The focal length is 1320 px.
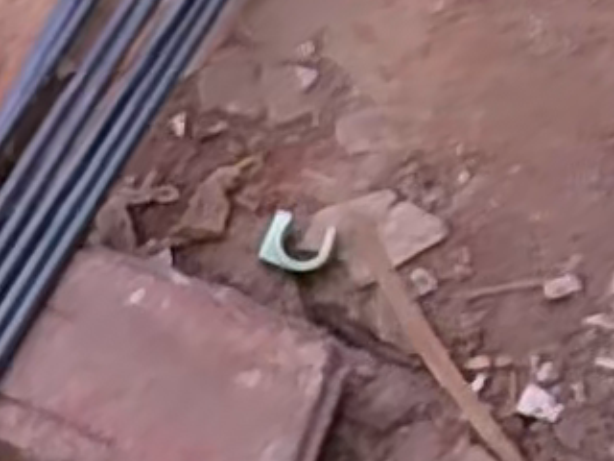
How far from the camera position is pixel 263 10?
682 mm

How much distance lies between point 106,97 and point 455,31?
0.636 ft

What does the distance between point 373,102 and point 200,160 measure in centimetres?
9.2

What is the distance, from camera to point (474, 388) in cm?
61.5

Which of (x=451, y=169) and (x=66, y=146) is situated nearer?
(x=66, y=146)

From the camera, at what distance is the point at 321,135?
670 mm

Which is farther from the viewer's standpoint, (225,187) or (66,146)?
(225,187)

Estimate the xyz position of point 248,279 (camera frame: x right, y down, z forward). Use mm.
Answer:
(-28, 24, 637)

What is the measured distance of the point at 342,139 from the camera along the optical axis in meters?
0.669

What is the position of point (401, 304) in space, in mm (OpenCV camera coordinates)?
(44, 35, 632)

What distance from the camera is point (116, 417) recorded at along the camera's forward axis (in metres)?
0.546

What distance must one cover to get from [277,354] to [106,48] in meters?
0.169

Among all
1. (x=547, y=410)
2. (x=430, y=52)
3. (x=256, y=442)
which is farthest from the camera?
(x=430, y=52)

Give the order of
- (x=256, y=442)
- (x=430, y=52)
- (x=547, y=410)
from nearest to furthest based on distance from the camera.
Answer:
1. (x=256, y=442)
2. (x=547, y=410)
3. (x=430, y=52)

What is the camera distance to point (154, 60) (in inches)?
23.98

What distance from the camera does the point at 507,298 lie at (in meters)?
0.641

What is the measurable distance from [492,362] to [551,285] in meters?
0.051

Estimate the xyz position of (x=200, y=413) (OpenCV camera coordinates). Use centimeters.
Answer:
(-4.5, 7.7, 55.0)

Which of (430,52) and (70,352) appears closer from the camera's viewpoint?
(70,352)

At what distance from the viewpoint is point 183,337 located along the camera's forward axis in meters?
0.562

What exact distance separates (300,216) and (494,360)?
11.6 cm

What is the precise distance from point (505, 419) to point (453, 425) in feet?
0.077

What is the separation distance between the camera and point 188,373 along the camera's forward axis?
0.557 m
